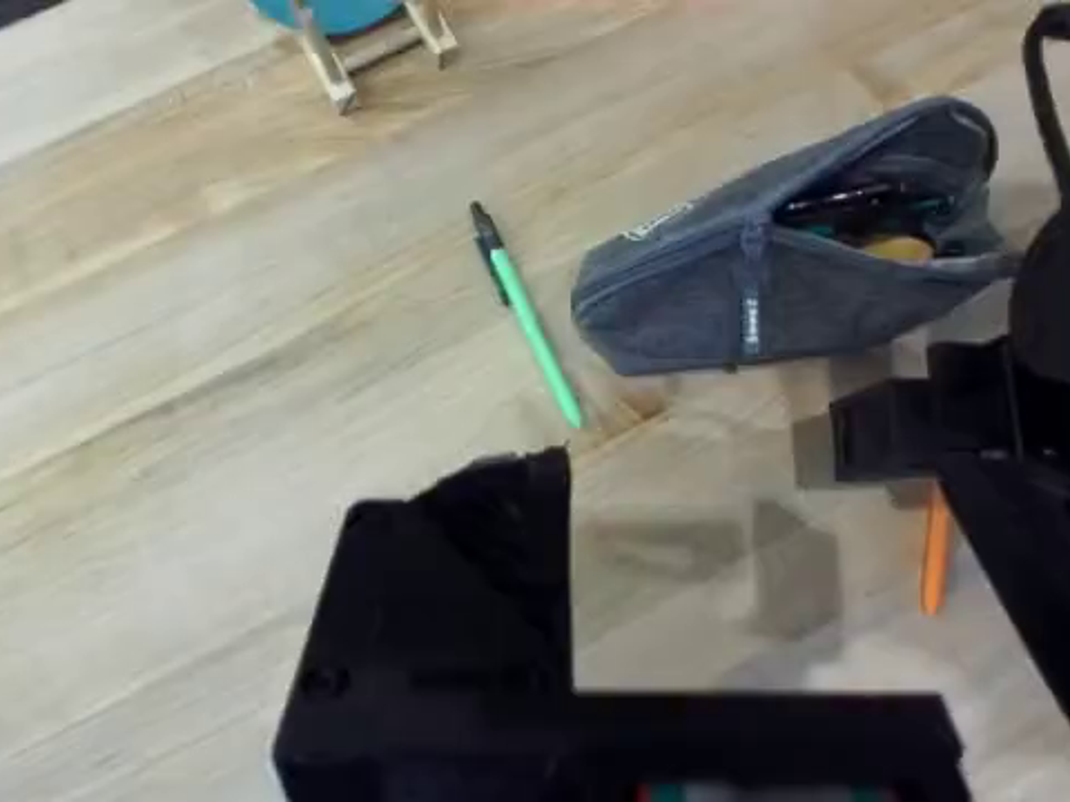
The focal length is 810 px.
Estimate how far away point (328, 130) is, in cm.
49.4
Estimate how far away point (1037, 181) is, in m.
0.490
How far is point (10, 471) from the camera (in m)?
0.449
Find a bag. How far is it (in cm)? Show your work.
Location: (716, 288)
Edge pixels: (594, 347), (987, 187)
Apparent size = sqrt((987 - 594)^2 + (347 - 187)^2) = 424 px
Physical size ≈ 23.3 cm
Distance from the camera = focal length * physical size / apparent size = 810 * 23.3 / 424 = 44.5 cm
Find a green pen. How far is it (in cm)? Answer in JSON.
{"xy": [487, 235], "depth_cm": 47.0}
